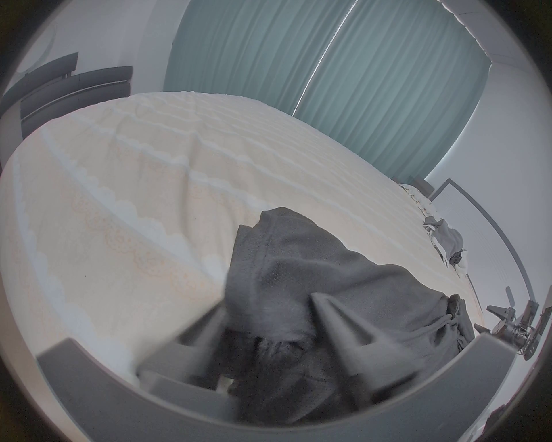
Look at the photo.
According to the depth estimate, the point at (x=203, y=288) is 8 centimeters from the camera.
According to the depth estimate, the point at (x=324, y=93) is 108 centimeters from the camera.
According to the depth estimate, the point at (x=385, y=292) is 14 centimeters from the camera.
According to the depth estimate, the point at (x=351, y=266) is 14 centimeters from the camera.
